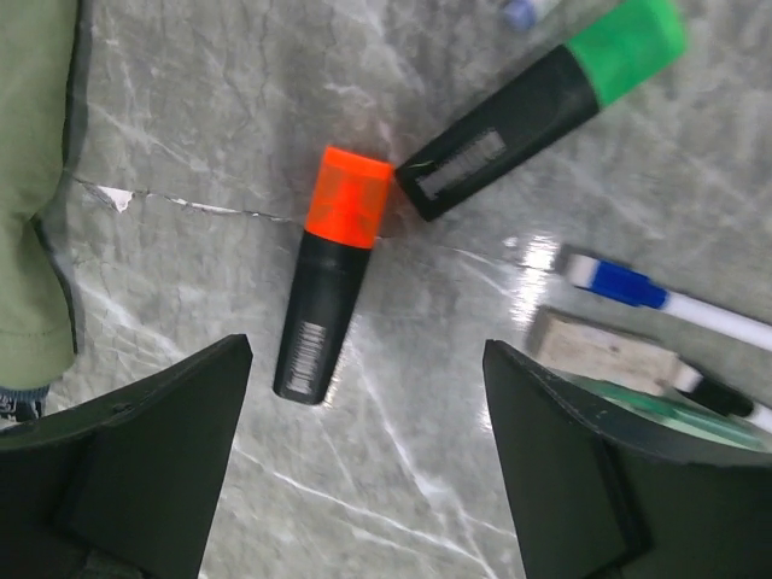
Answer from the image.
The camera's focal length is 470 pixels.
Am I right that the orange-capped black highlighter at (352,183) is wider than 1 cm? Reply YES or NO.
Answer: YES
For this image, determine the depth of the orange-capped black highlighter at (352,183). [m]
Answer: 0.170 m
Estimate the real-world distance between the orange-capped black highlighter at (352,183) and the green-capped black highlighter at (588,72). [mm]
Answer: 88 mm
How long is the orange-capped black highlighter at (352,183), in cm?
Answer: 10.4 cm
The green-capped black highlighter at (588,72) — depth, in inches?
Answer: 6.2 in
